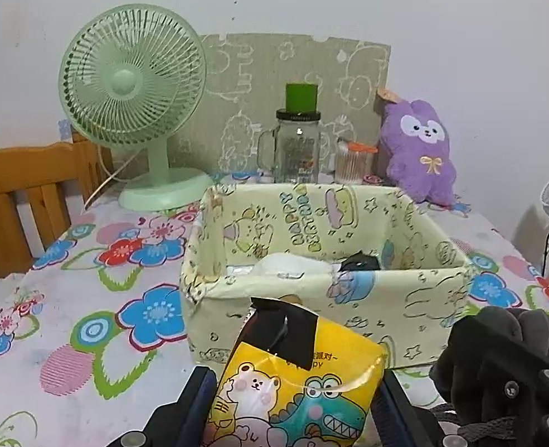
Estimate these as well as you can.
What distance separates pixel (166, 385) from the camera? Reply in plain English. The estimated depth of pixel (166, 385) from the camera is 22.9 cm.
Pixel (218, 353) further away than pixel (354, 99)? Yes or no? No.
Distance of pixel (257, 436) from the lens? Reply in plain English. The estimated depth of pixel (257, 436) from the camera is 8.5 cm.
